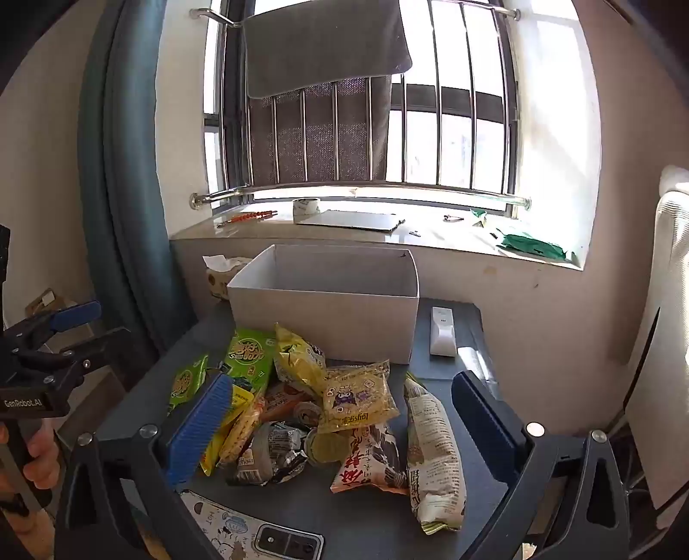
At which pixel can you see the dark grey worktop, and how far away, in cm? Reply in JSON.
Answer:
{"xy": [366, 517], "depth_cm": 19.6}

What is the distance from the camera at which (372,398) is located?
0.26 meters

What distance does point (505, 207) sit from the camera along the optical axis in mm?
912

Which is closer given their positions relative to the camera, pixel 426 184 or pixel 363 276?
pixel 363 276

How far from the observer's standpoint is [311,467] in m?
0.25

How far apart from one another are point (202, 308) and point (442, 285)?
0.72 meters

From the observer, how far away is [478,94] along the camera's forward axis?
67.8 cm

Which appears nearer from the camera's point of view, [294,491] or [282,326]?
[294,491]

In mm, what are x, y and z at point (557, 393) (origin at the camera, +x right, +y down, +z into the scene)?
(720, 317, 612)

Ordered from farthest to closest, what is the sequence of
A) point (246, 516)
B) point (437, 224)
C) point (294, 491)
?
point (437, 224), point (294, 491), point (246, 516)

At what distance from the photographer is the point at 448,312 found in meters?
0.50

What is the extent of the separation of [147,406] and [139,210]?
1.721ft

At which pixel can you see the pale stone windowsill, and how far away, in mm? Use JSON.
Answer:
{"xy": [430, 241], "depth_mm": 575}

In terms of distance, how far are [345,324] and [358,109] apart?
0.83 metres

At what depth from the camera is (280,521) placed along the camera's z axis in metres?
0.19

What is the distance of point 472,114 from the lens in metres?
0.68

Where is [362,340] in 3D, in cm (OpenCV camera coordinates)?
(3.4, 6.2, 39.0)

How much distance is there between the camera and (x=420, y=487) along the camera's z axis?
0.624 feet

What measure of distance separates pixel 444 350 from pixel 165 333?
31.16 inches
